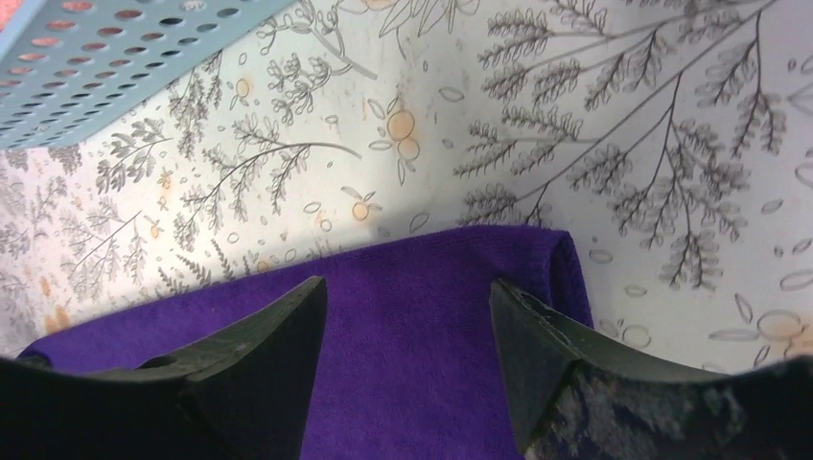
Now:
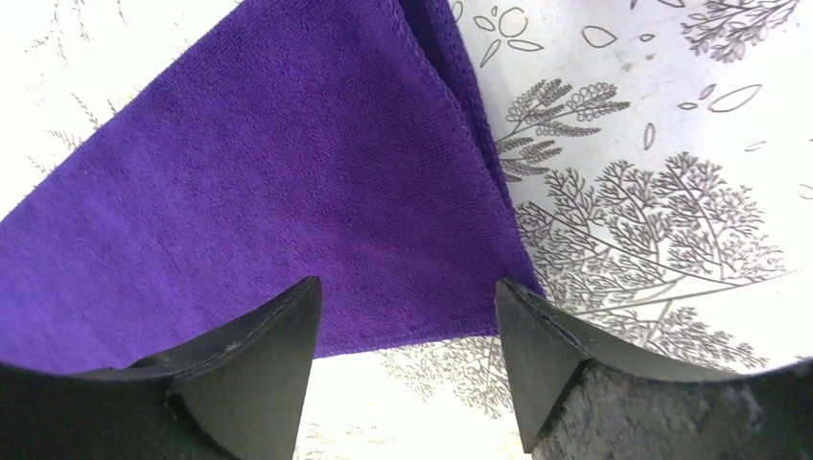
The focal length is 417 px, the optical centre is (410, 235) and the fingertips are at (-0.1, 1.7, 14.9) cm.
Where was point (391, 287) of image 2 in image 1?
out of view
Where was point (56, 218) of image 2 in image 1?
[171, 329]
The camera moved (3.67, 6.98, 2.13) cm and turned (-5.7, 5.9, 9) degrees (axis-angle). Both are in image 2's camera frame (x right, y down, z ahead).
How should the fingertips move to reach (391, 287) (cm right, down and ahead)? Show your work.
In image 1: out of view, so can't triangulate
Estimated depth ~ 17.3 cm
Right of the camera = (x - centre x) * depth / focal length = (391 - 410) * 17.3 / 417 = -0.8 cm
Down from the camera = (y - centre y) * depth / focal length = (287 - 235) * 17.3 / 417 = 2.2 cm
Offset = (right, down, depth) - fingertips = (-0.8, 2.2, 17.3) - (-0.1, 1.7, 14.9) = (-0.7, 0.5, 2.4) cm
Between the fingers? no
